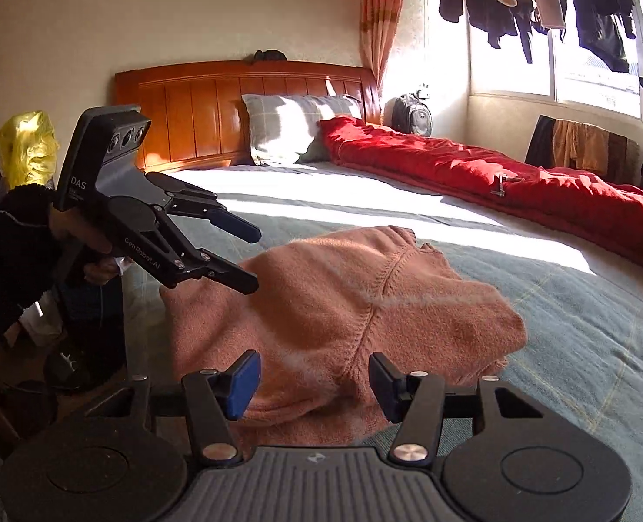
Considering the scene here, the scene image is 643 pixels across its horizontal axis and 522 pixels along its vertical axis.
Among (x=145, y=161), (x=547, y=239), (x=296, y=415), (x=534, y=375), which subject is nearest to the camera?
(x=296, y=415)

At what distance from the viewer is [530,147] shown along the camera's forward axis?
1549mm

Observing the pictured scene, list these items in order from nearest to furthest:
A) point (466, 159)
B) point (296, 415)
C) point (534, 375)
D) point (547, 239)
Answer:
point (296, 415), point (534, 375), point (547, 239), point (466, 159)

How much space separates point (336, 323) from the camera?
0.730 feet

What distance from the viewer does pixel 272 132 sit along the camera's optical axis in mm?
1438

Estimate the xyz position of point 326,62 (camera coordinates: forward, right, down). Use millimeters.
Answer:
(1672, 35, -1186)

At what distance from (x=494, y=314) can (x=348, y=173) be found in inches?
40.29

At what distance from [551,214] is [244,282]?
2.489 ft

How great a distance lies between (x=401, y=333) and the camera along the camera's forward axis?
0.218m

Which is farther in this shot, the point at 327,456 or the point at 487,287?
the point at 487,287

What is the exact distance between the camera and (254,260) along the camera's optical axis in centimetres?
31.2

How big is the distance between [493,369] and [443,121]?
263.0 cm

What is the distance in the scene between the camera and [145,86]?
3.913 feet

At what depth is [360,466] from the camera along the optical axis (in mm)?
52

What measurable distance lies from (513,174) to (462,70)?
7.071ft

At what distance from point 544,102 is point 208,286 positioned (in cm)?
268.3

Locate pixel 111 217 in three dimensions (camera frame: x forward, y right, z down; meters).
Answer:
(0.190, -0.146, -0.033)

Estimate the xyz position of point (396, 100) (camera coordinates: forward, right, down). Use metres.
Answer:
(2.017, 0.520, -1.119)

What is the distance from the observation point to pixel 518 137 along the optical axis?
2.094m

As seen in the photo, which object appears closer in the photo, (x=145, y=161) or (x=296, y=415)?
(x=296, y=415)

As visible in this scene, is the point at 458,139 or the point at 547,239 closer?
the point at 547,239

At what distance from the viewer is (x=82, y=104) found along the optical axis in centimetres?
109.3

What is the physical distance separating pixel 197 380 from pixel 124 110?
0.220 metres
